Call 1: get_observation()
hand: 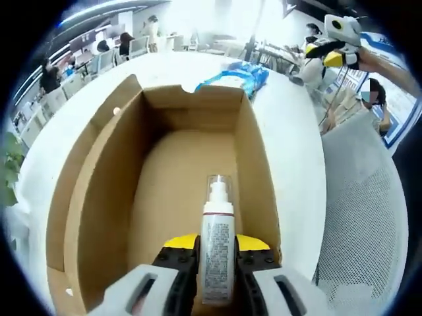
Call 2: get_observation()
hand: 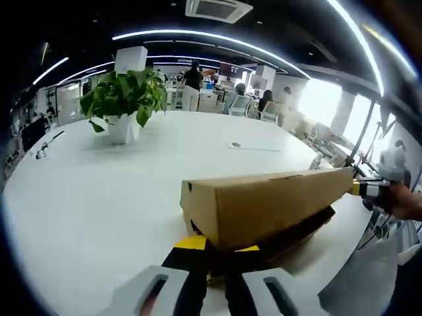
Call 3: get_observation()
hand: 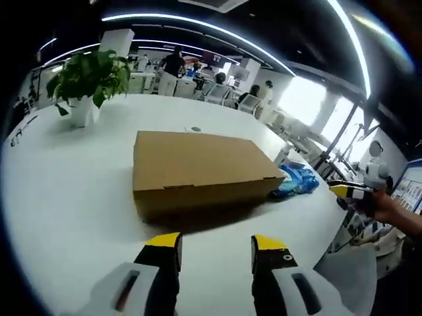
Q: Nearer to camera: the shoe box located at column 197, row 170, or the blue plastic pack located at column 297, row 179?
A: the shoe box
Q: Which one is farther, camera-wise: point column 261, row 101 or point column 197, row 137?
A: point column 261, row 101
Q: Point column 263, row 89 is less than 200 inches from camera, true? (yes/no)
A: yes
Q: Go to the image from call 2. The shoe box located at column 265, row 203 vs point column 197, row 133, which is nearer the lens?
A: the shoe box located at column 265, row 203
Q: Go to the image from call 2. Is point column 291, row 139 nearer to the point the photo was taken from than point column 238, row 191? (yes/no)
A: no
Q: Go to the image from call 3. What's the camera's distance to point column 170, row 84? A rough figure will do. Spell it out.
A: eighty-five inches
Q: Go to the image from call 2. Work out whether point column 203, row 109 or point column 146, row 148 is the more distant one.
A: point column 203, row 109
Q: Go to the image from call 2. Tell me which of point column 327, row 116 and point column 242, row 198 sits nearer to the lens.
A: point column 242, row 198
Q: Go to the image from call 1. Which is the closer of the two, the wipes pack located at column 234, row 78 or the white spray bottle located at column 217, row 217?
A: the white spray bottle
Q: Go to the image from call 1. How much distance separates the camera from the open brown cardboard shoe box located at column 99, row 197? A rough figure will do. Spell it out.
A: four inches
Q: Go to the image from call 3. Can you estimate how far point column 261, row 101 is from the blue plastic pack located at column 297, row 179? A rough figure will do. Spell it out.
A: one hundred twenty-five inches
